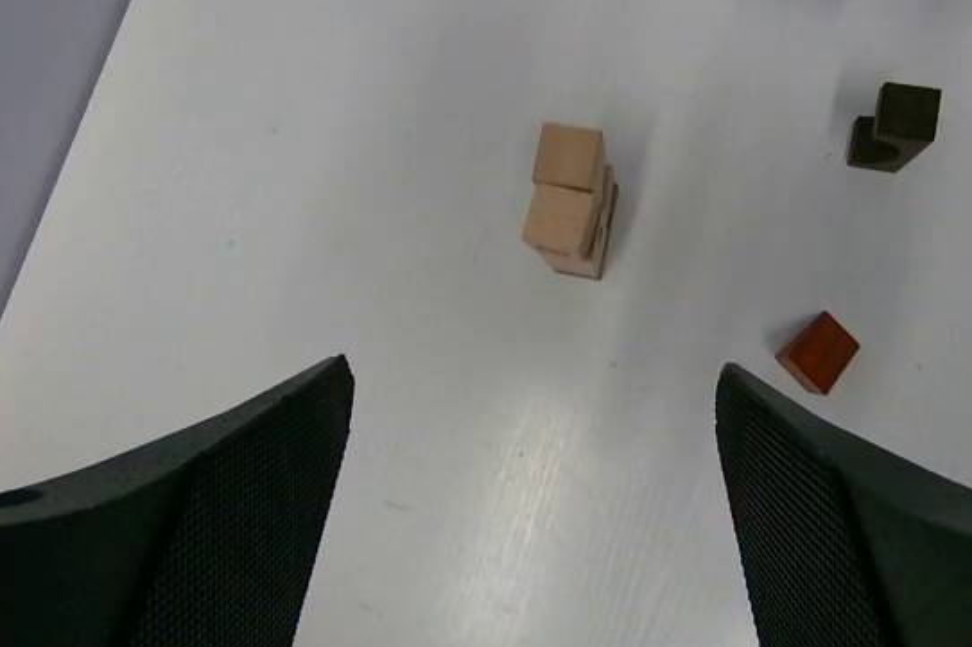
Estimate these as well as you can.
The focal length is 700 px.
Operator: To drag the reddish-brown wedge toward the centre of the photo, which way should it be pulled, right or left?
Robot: left
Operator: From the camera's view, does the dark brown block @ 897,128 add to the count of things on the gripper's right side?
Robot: yes
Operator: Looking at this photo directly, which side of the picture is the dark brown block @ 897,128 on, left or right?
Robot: right
